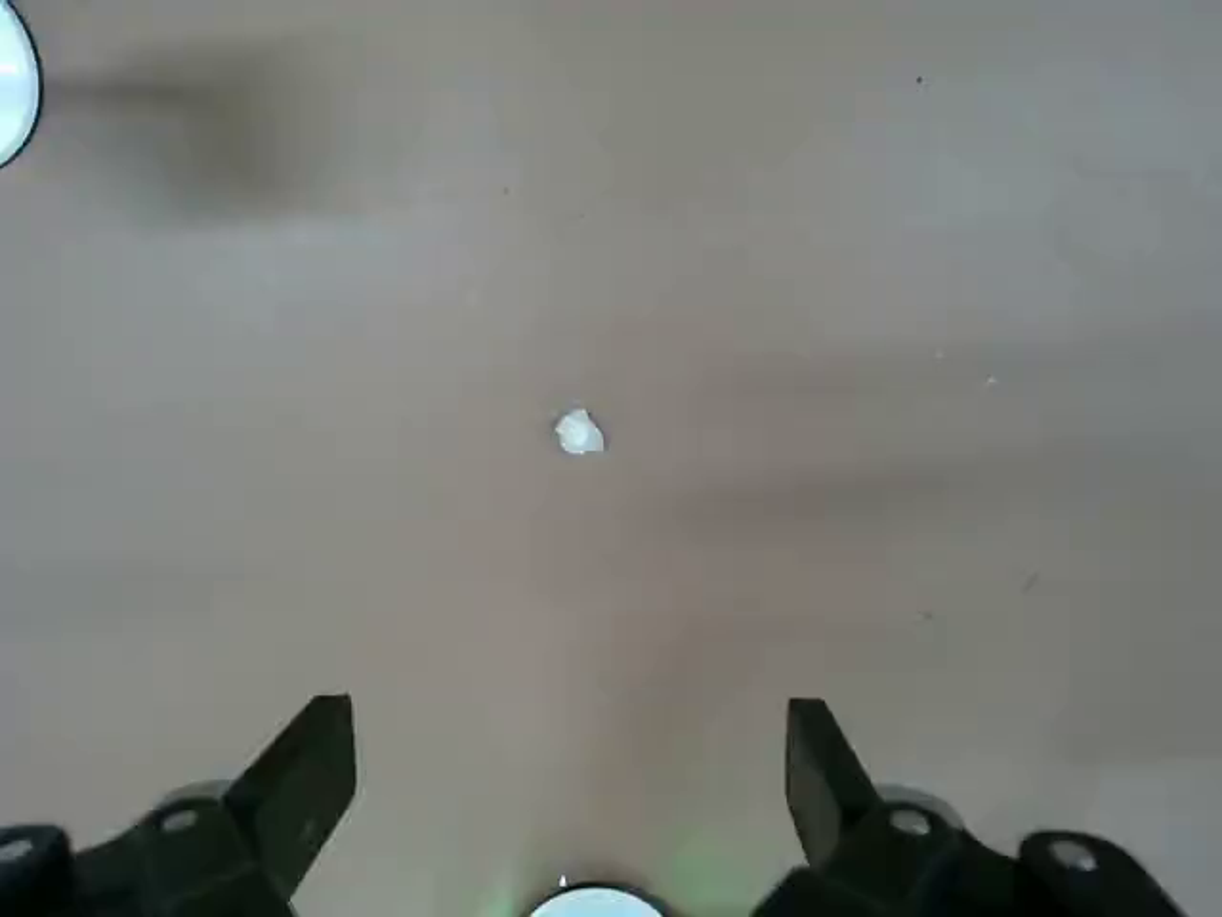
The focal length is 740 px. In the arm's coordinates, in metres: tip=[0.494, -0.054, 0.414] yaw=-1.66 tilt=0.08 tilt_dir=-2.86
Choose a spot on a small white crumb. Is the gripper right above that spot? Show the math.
Small white crumb: pixel (581, 432)
Going straight down, the gripper lands at: (595, 425)
Offset right in the picture ≈ -0.012 m
Offset up in the picture ≈ -0.005 m
Picture right, in the arm's axes = (cos(yaw), sin(yaw)) = (cos(-1.66), sin(-1.66)) = (-0.089, -0.996)
Picture up, in the arm's axes = (-sin(yaw), cos(yaw)) = (0.996, -0.089)
Move = offset right × picture right + offset up × picture up = -0.012 × (-0.089, -0.996) + (-0.005) × (0.996, -0.089) = (-0.004, 0.012) m
Target = tip + move = (0.494, -0.054) + (-0.004, 0.012) = (0.490, -0.042) m
Length of the move = √((-0.004)² + 0.012²) = 0.013 m
Lined up (within 0.02 m)? 0.013 < 0.02, so yes
